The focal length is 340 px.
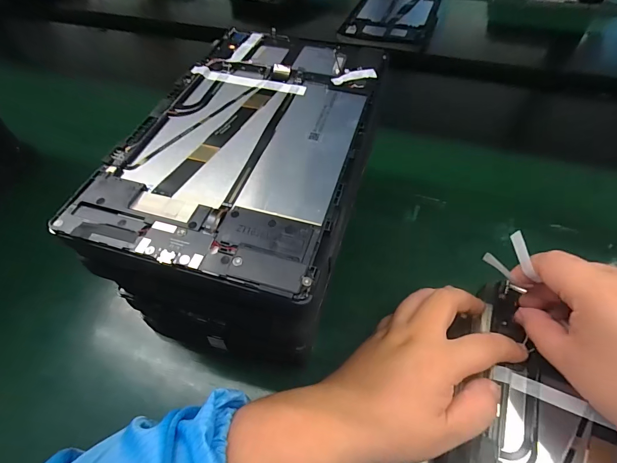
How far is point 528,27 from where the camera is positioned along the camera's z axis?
80.7 cm

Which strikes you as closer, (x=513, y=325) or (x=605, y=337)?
(x=605, y=337)

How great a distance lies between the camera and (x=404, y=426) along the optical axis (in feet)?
0.627

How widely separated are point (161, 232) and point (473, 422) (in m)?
0.201

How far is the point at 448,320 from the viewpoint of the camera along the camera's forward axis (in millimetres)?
227

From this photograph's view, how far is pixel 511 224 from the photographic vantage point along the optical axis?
0.356 metres

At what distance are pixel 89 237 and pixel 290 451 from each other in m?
0.155

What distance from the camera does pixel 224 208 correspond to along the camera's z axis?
0.189 meters

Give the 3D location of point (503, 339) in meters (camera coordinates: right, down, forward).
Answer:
(0.122, 0.068, 0.215)

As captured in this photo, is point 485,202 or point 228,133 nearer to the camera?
point 228,133

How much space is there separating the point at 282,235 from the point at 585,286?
0.160 meters

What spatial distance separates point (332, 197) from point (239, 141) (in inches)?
3.12

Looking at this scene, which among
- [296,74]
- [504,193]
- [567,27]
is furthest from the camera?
[567,27]

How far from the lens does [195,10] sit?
1.630 meters

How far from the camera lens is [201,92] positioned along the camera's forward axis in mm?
261

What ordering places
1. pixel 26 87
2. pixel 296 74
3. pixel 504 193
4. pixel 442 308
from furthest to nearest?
pixel 26 87 → pixel 504 193 → pixel 296 74 → pixel 442 308

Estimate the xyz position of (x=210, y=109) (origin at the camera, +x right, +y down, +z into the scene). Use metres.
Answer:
(-0.071, -0.089, 0.246)

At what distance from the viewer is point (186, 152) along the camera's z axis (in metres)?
0.219

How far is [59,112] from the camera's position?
0.513 meters

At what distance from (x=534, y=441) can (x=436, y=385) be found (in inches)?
2.84

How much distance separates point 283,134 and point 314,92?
2.07 inches

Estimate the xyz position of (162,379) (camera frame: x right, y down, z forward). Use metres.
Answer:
(-0.120, 0.121, 0.280)

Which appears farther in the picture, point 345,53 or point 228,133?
point 345,53
